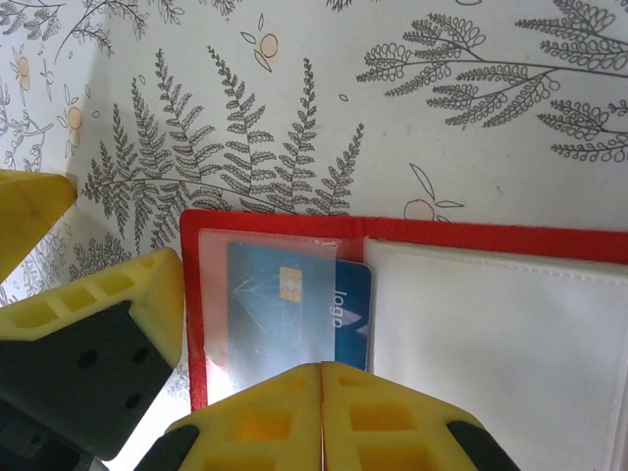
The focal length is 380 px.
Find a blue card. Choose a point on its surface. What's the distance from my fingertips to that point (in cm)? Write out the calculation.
Where the fingertips would meet: at (321, 381), depth ≈ 9.3 cm
Blue card: at (354, 277), depth ≈ 11.5 cm
Forward = object depth - fingertip depth = 11.5 - 9.3 = 2.2 cm
Right of the fingertips ≈ 1.0 cm
Down from the fingertips ≈ -2.3 cm
Straight-line distance = √(forward² + right² + down²) = √(2.2² + 1.0² + (-2.3)²) = 3.3 cm
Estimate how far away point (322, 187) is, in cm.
12.2
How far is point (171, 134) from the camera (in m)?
0.16
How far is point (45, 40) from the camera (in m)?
0.20
